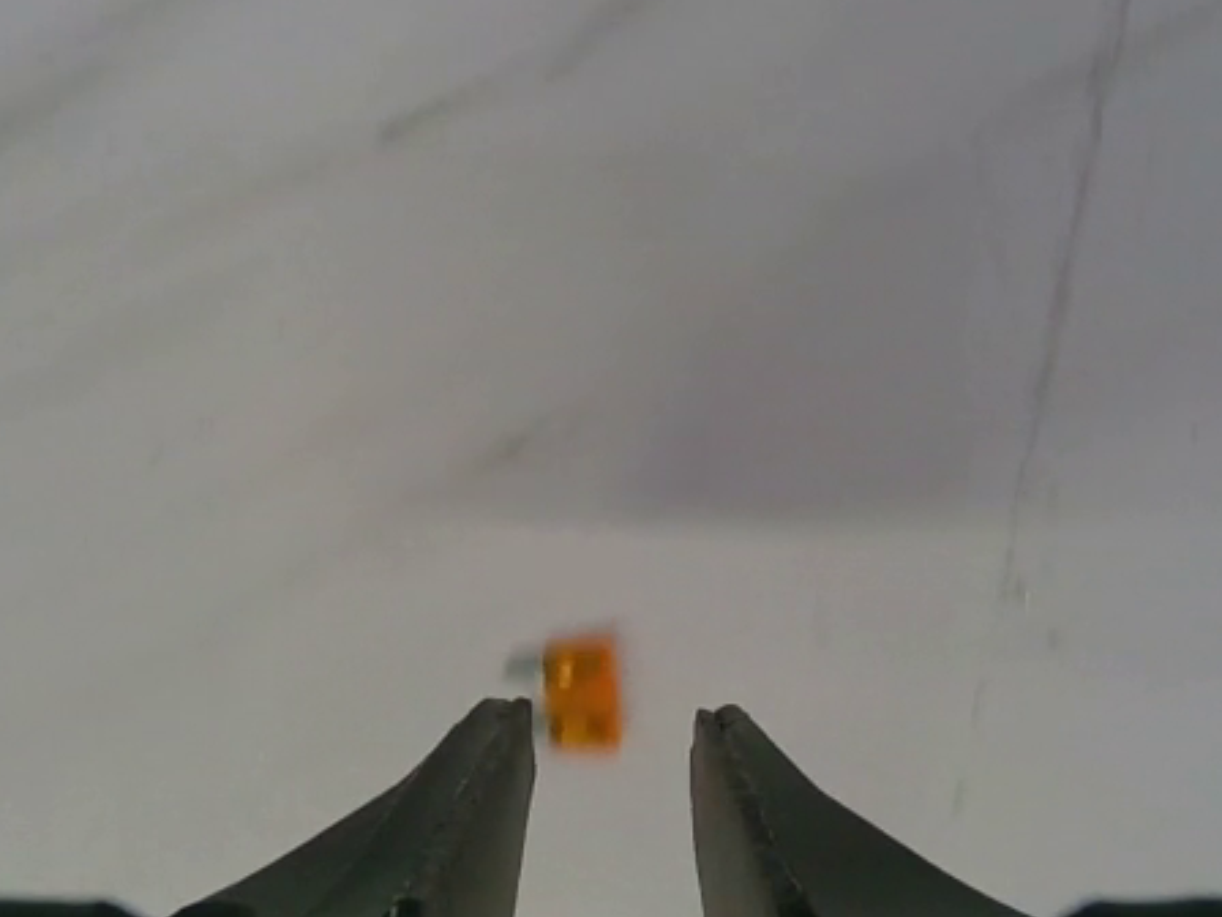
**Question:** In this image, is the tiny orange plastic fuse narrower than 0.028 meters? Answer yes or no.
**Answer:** yes

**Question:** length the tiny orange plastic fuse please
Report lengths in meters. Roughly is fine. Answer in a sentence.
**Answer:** Physically, the tiny orange plastic fuse is about 0.02 meters in length.

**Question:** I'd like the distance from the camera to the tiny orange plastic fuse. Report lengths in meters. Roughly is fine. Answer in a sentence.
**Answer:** The tiny orange plastic fuse appears at a camera distance of 0.18 meters.

